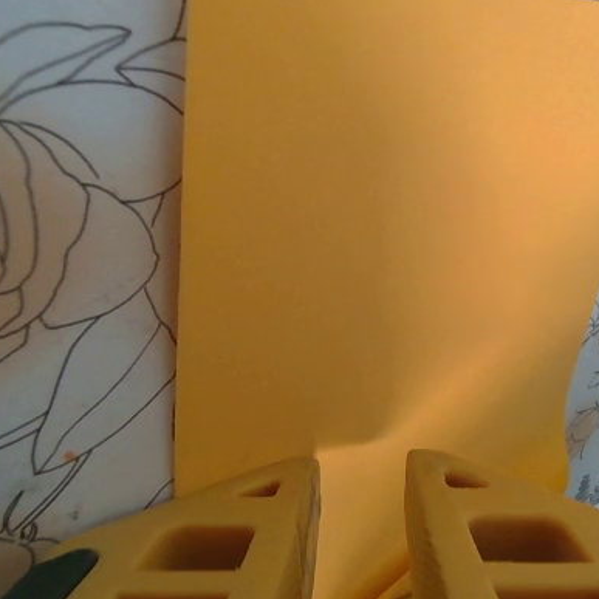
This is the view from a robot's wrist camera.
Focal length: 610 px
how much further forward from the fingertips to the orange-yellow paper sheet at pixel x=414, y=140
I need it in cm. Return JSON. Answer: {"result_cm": 0.8}
